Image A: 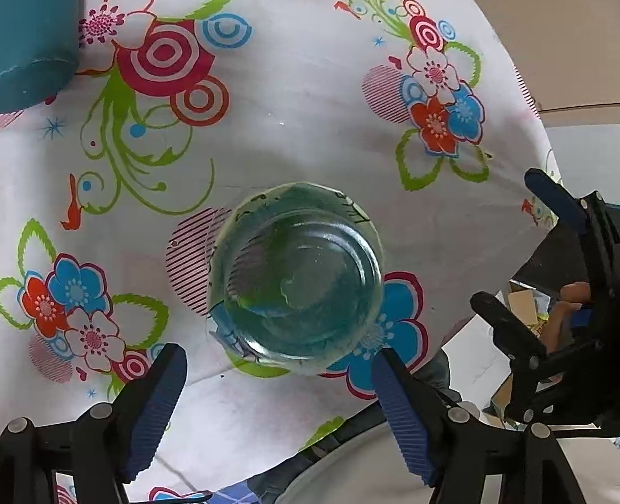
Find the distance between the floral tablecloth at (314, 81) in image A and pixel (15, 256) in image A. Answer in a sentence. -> distance from the floral tablecloth at (314, 81) in image A to pixel (15, 256) in image A is roughly 20.8 centimeters
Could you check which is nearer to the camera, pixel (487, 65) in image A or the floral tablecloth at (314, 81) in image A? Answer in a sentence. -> Between pixel (487, 65) in image A and the floral tablecloth at (314, 81) in image A, the one more in the foreground is the floral tablecloth at (314, 81) in image A.
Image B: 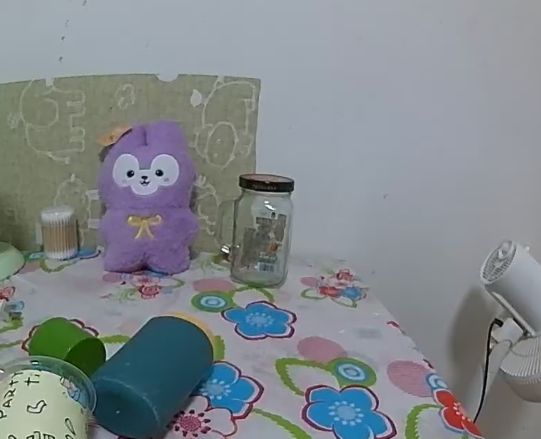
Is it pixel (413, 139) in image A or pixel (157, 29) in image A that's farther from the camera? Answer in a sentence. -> Between pixel (413, 139) in image A and pixel (157, 29) in image A, the object deeper in the scene is pixel (413, 139) in image A.
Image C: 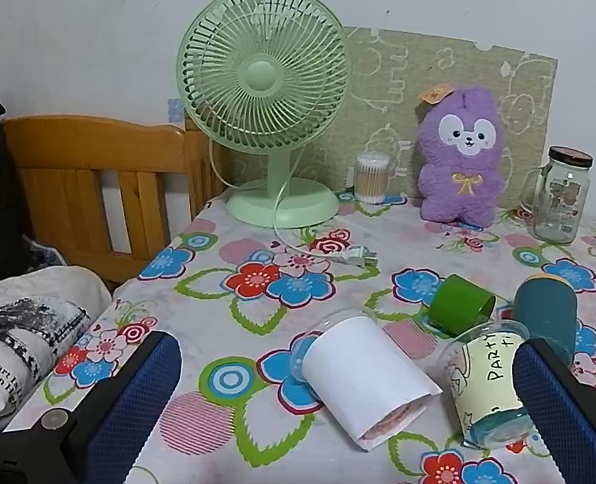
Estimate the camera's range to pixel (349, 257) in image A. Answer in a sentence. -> The distance from the camera to pixel (349, 257) in image A is 10.1 centimeters.
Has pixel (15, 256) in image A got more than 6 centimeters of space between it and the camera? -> yes
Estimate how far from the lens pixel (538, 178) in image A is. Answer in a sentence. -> From where the picture was taken, pixel (538, 178) in image A is about 15.9 centimeters away.
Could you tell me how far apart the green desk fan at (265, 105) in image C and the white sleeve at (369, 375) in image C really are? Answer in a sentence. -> distance from the green desk fan at (265, 105) in image C to the white sleeve at (369, 375) in image C is roughly 33.7 centimeters
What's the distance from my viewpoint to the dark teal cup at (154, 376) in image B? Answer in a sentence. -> From the lens, the dark teal cup at (154, 376) in image B is about 27.0 centimeters away.
